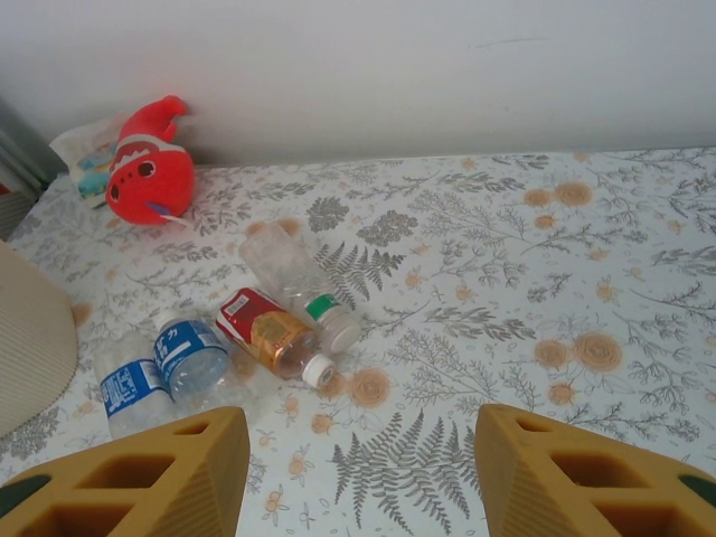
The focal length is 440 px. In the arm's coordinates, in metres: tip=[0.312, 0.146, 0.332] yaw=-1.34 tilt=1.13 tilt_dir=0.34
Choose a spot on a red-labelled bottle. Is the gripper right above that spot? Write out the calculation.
Red-labelled bottle: pixel (263, 333)
Where the gripper would land: below the image
Offset right in the image ≈ -0.153 m
Offset up in the image ≈ 0.181 m
Image right, in the arm's axes = (cos(yaw), sin(yaw)) = (cos(-1.34), sin(-1.34)) = (0.229, -0.973)
Image up, in the arm's axes = (-sin(yaw), cos(yaw)) = (0.973, 0.229)
Move = offset right · image right + offset up · image up = -0.153 · (0.229, -0.973) + 0.181 · (0.973, 0.229) = (0.141, 0.190) m
New position = tip + move = (0.312, 0.146) + (0.141, 0.190) = (0.453, 0.336) m
Length of the move = √(0.141² + 0.190²) = 0.237 m
Lined up (within 0.02 m)? 0.237 ≥ 0.02, so no
